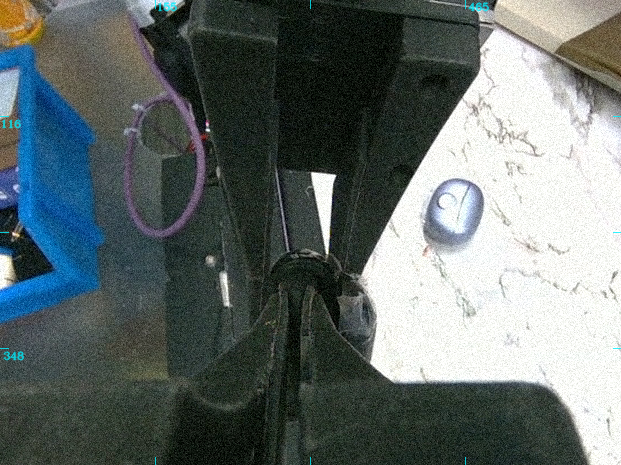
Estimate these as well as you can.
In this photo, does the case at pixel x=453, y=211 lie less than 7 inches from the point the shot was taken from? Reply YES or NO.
NO.
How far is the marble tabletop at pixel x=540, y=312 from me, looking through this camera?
About 14.6 inches.
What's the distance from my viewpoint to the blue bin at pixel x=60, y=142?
The blue bin at pixel x=60, y=142 sits about 17.7 inches away.
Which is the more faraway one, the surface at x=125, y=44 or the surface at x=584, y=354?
I think the surface at x=125, y=44.
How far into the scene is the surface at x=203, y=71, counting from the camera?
Maybe 4.4 inches.
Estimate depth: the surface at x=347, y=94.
Its depth is about 5.6 inches.
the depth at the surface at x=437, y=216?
I'd say 15.5 inches.
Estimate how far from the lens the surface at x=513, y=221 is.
16.1 inches, roughly.
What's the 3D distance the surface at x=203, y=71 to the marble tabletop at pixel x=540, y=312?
approx 14.1 inches
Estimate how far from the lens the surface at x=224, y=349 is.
Depth: 15.6 inches.
